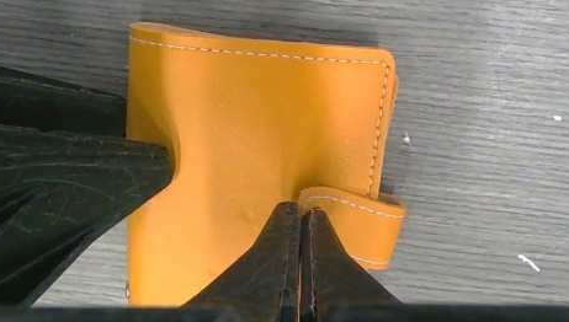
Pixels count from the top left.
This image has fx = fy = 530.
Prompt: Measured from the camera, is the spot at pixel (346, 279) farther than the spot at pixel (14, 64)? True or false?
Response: false

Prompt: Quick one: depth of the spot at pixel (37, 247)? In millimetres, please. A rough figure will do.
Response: 133

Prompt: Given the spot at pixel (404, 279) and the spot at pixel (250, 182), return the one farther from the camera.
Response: spot at pixel (404, 279)

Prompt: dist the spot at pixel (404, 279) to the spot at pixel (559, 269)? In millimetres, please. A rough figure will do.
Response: 52

